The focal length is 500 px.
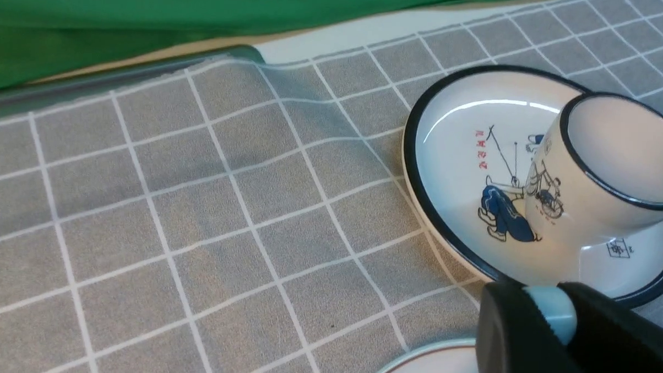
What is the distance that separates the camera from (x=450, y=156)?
0.329 metres

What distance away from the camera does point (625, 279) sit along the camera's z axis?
0.954ft

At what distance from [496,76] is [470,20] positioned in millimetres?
90

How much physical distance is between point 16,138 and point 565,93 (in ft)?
1.181

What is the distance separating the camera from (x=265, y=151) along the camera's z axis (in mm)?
308

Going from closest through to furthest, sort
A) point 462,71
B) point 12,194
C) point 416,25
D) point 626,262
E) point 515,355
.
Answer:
point 515,355
point 12,194
point 626,262
point 462,71
point 416,25

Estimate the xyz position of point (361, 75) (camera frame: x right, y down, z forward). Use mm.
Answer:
(22, -81, 363)

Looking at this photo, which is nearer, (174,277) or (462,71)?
(174,277)

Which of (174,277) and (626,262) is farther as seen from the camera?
(626,262)

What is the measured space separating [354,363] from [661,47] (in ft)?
1.357

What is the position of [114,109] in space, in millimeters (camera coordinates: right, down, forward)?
(-131, -46, 307)

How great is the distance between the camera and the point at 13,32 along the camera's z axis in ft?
0.946

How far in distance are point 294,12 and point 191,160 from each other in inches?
5.47

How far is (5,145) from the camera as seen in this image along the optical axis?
0.284 metres

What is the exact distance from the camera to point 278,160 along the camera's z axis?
12.08 inches

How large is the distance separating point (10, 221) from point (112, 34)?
0.128m

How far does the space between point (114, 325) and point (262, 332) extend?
0.070 m

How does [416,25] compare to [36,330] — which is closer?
[36,330]

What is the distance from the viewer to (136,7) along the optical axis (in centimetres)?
30.7

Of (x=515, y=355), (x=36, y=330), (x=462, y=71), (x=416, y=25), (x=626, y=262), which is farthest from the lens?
(x=416, y=25)

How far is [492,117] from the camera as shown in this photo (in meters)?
0.355

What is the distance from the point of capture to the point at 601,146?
26.0 cm

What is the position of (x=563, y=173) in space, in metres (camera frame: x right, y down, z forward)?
(0.118, -0.006, 0.251)
